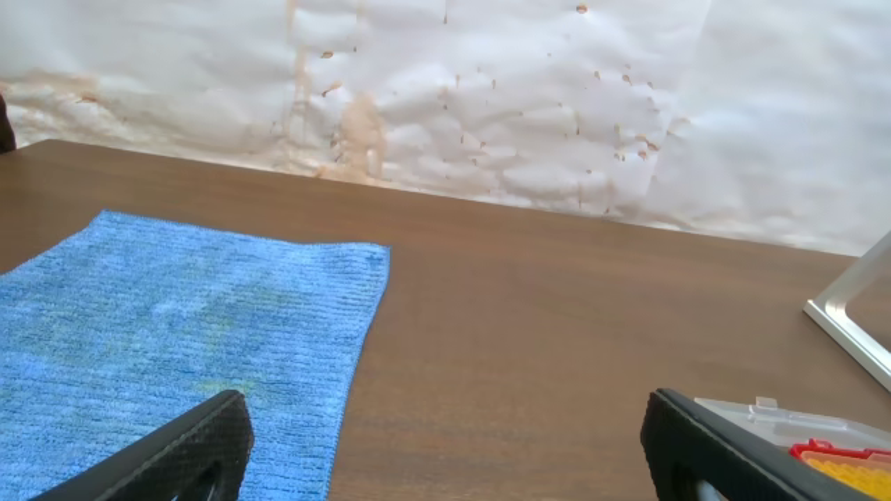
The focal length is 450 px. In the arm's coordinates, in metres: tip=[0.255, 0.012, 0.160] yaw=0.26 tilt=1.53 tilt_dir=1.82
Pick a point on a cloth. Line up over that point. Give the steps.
Cloth: pixel (162, 312)
Going straight down, the gripper lands: below the picture
Gap right in the picture ≈ -0.199 m
Gap up in the picture ≈ 0.193 m
Picture right, in the arm's axes = (cos(yaw), sin(yaw)) = (cos(0.26), sin(0.26)) = (0.966, 0.257)
Picture up, in the arm's axes = (-sin(yaw), cos(yaw)) = (-0.257, 0.966)
Move = gap right × picture right + gap up × picture up = -0.199 × (0.966, 0.257) + 0.193 × (-0.257, 0.966) = (-0.242, 0.135) m
New position = tip + move = (0.255, 0.012) + (-0.242, 0.135) = (0.013, 0.147) m
Length of the move = √((-0.242)² + 0.135²) = 0.277 m
Lined up already (within 0.02 m)? 0.277 ≥ 0.02, so no
